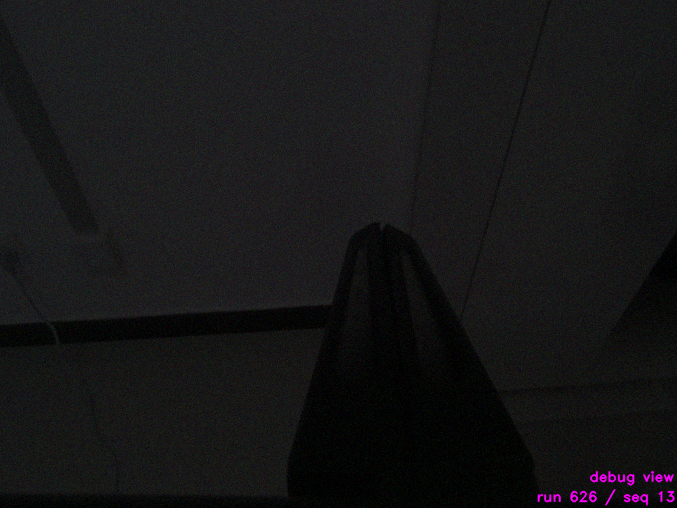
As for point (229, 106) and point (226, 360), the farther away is point (226, 360).
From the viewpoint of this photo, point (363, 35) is 53.4 cm away.
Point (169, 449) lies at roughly 69.5 cm from the camera.
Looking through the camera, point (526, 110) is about 35.4 cm away.
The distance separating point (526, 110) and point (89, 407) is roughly 75.5 cm.
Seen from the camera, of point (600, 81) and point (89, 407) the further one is point (89, 407).
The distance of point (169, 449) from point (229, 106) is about 51.2 cm.
